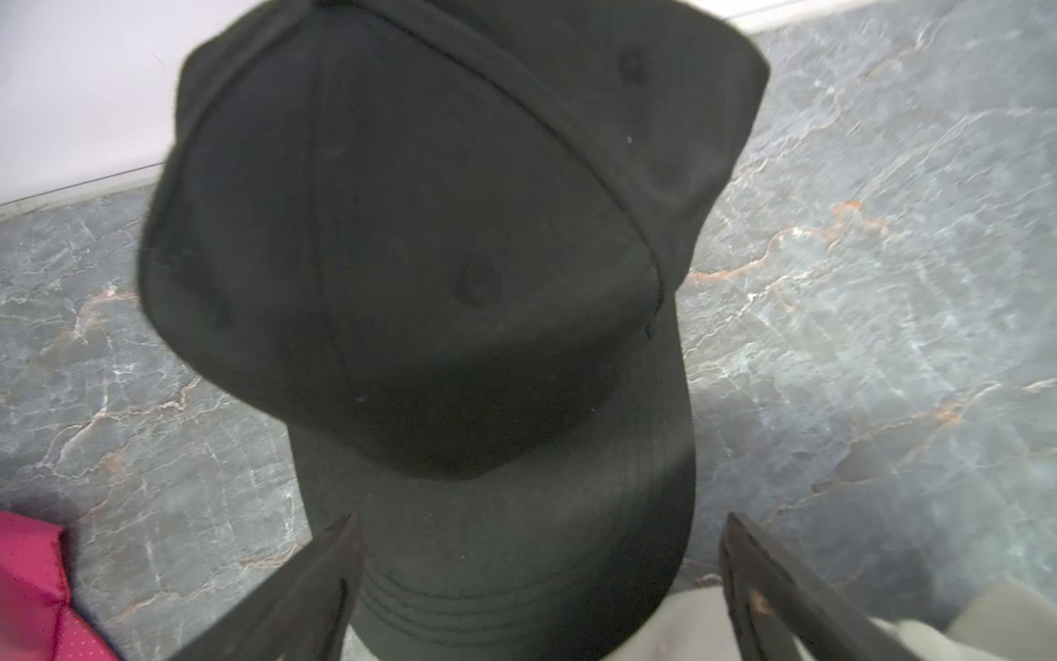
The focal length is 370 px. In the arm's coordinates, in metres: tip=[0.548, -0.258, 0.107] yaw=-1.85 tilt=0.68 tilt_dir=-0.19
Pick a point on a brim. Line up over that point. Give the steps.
Brim: at (523, 561)
Spot straight below the gripper: (542, 490)
Error right in the image ≈ -0.008 m
Error up in the image ≈ -0.025 m
Image right, in the arm's axes = (cos(yaw), sin(yaw)) = (cos(-1.85), sin(-1.85)) = (-0.276, -0.961)
Image up, in the arm's axes = (-sin(yaw), cos(yaw)) = (0.961, -0.276)
Move = error right × image right + error up × image up = -0.008 × (-0.276, -0.961) + (-0.025) × (0.961, -0.276) = (-0.022, 0.015) m
New position = tip + move = (0.548, -0.258) + (-0.022, 0.015) = (0.526, -0.243) m
Distance to move = √((-0.022)² + 0.015²) = 0.027 m
Already lined up (within 0.02 m)? 0.027 ≥ 0.02, so no
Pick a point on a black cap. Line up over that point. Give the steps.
Black cap: at (446, 177)
Spot straight below the gripper: (542, 490)
Error right in the image ≈ -0.016 m
Error up in the image ≈ 0.074 m
Image right, in the arm's axes = (cos(yaw), sin(yaw)) = (cos(-1.85), sin(-1.85)) = (-0.276, -0.961)
Image up, in the arm's axes = (-sin(yaw), cos(yaw)) = (0.961, -0.276)
Move = error right × image right + error up × image up = -0.016 × (-0.276, -0.961) + 0.074 × (0.961, -0.276) = (0.076, -0.005) m
New position = tip + move = (0.548, -0.258) + (0.076, -0.005) = (0.624, -0.263) m
Distance to move = √(0.076² + (-0.005)²) = 0.076 m
Already lined up (within 0.02 m)? 0.076 ≥ 0.02, so no
